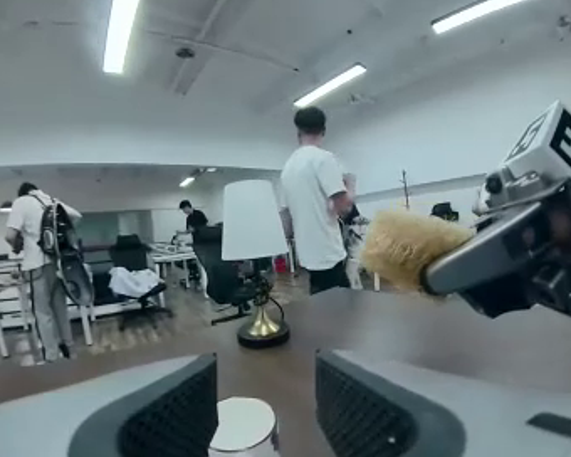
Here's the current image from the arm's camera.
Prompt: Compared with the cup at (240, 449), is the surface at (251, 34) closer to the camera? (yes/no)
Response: no

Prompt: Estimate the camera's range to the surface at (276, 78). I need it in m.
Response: It's about 3.760 meters away.

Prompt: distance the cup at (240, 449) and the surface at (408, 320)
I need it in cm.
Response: Just about 58.9 centimeters.

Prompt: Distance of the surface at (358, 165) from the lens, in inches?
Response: Roughly 179.6 inches from the viewpoint.

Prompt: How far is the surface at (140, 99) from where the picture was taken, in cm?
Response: 322.2 centimeters from the camera.

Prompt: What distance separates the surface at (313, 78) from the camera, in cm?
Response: 370.6 centimeters or so.

